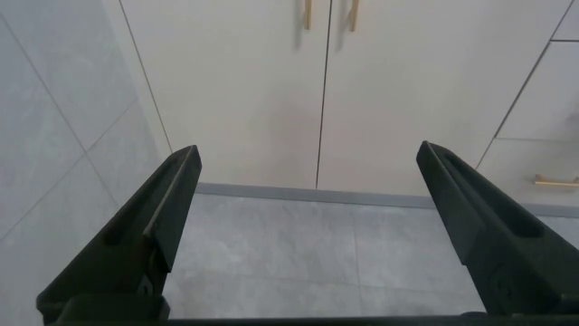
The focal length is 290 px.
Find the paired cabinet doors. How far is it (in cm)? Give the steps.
Position in the image: (316, 91)
Opposite edges: (155, 97), (514, 97)
Size in the image = 514 - 155 = 359 px
Real size: about 81.7 cm
Distance = focal length * real size / size in the image = 290 * 81.7 / 359 = 66.0 cm
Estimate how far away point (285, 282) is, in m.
0.80
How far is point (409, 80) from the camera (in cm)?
62.3
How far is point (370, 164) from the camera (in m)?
0.81
